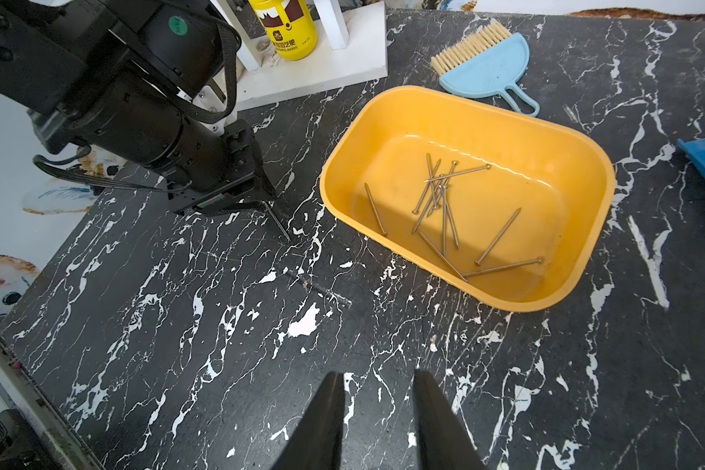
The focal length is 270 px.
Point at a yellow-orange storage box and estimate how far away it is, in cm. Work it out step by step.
Pixel: (570, 194)
Edge pixels: (349, 126), (593, 248)
Size in the image = √((593 − 349)² + (248 − 126)²) = 273 px
Real size ≈ 24.9 cm
Depth = focal length × real size / size in the image = 270 × 24.9 / 273 = 24.6 cm
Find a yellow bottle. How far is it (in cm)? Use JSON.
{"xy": [292, 19], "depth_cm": 40.1}
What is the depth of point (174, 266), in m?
0.377
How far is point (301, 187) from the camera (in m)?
0.376
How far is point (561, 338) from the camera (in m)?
0.243
